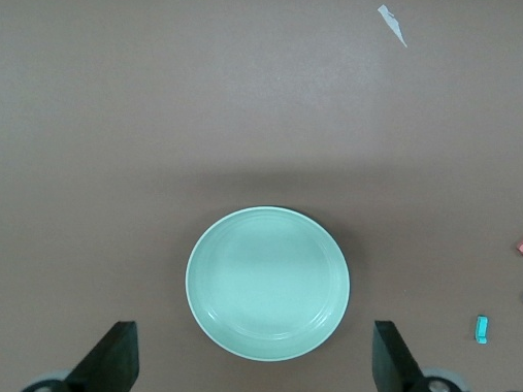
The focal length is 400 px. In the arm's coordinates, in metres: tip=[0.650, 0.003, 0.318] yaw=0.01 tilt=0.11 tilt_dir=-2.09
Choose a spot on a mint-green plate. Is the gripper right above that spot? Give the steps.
Mint-green plate: pixel (268, 278)
Going straight down, the gripper lands at: (288, 181)
Gap right in the picture ~ -0.026 m
Gap up in the picture ~ -0.122 m
Picture right, in the arm's axes = (cos(yaw), sin(yaw)) = (cos(0.01), sin(0.01)) = (1.000, 0.010)
Picture up, in the arm's axes = (-sin(yaw), cos(yaw)) = (-0.010, 1.000)
Move = gap right * picture right + gap up * picture up = -0.026 * (1.000, 0.010) + (-0.122) * (-0.010, 1.000) = (-0.025, -0.122) m
Target = tip + move = (0.650, 0.003) + (-0.025, -0.122) = (0.625, -0.119) m
Distance to move = sqrt((-0.025)**2 + (-0.122)**2) = 0.125 m
Lined up (within 0.02 m)? 0.125 >= 0.02, so no
